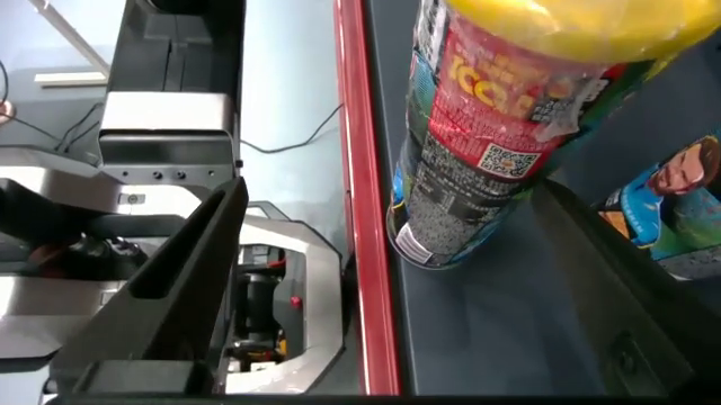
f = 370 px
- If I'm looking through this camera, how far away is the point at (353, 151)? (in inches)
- ~12.4 in
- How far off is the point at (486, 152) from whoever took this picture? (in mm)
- ~104 mm
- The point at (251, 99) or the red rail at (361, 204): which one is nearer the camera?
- the red rail at (361, 204)
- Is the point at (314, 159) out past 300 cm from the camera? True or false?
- false
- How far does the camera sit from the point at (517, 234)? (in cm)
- ~26.9 cm
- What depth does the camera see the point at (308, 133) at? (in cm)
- ~133.2 cm
